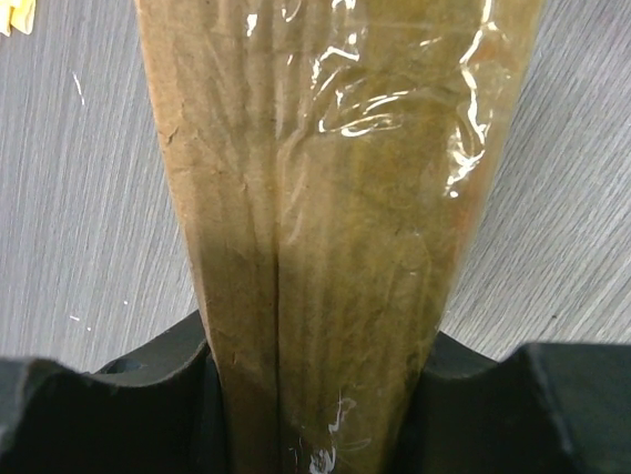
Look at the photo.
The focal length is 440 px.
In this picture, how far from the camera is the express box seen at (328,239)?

0.066 m.

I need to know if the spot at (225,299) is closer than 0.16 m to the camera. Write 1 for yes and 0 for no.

1

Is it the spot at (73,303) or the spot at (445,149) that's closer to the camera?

That's the spot at (445,149).

